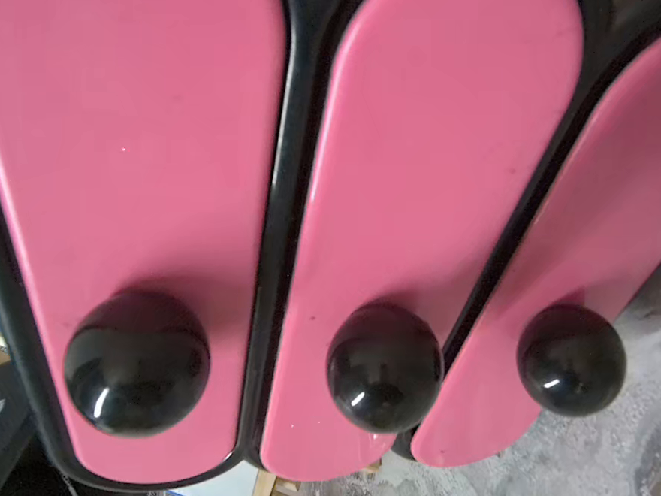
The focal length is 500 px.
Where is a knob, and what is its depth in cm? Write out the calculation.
Position in the image: (138, 358)
Edges: (88, 315), (187, 414)
Size in the image = √((187 − 88)² + (414 − 315)²) = 140 px
Physical size ≈ 2.9 cm
Distance = focal length × physical size / size in the image = 500 × 2.9 / 140 = 10.4 cm
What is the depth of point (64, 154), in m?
0.09
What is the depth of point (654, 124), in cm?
11.2
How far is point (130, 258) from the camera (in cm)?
10.4
